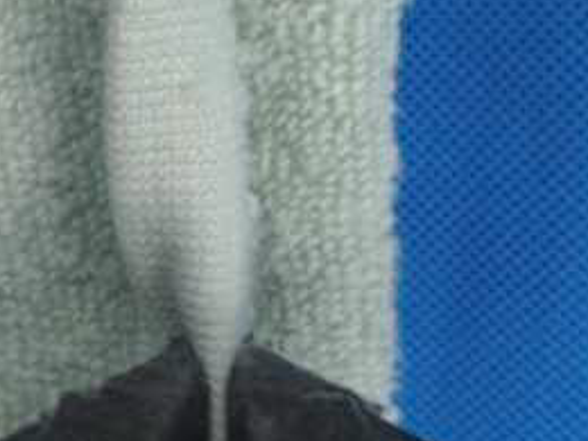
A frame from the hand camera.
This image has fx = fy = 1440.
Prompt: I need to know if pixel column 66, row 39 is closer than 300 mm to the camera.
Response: Yep.

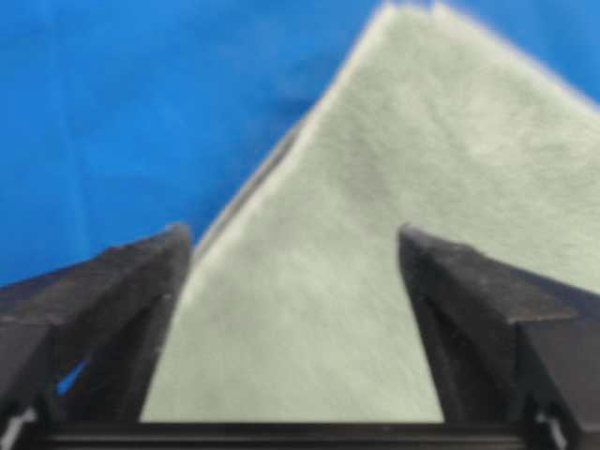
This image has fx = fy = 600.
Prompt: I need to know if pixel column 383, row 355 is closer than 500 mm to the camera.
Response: Yep.

